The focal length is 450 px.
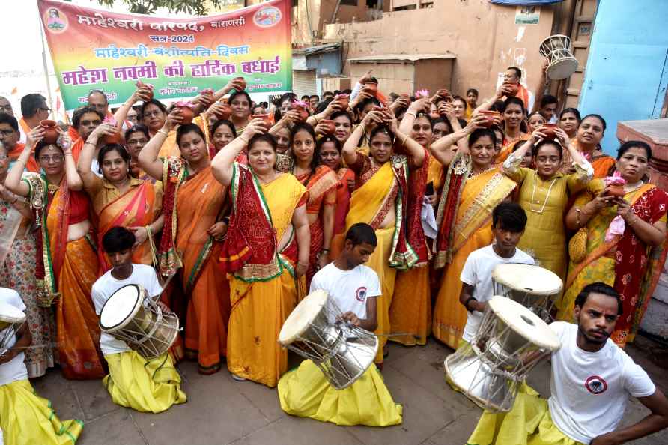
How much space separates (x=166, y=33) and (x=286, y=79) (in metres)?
1.60

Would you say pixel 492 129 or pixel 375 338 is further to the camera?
pixel 492 129

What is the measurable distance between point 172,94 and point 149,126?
3.71 feet

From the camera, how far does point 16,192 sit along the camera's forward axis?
331 centimetres

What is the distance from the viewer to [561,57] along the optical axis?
22.0ft

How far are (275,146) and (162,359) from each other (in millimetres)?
1828

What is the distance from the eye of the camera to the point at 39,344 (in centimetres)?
362

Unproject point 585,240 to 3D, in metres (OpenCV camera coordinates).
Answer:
(2.00, 0.15, 3.57)

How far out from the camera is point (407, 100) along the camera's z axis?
4.42 metres

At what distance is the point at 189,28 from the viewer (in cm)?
566

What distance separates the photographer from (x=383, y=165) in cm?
379

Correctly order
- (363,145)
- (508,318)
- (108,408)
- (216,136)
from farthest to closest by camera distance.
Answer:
(363,145) → (216,136) → (108,408) → (508,318)

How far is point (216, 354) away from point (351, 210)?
1.64 m

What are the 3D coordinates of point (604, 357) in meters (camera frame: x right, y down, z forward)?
(1.36, 0.68, 2.26)

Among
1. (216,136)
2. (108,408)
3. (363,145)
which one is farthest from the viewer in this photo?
(363,145)

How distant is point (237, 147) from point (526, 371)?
2.27 meters

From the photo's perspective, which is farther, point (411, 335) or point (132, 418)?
point (411, 335)

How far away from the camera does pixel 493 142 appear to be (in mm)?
3840

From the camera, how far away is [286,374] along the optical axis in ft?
11.5

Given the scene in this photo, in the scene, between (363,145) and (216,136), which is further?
(363,145)

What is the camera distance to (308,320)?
97.8 inches

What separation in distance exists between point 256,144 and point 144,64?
3.17 m

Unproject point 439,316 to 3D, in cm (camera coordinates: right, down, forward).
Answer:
(96, 86, 411)
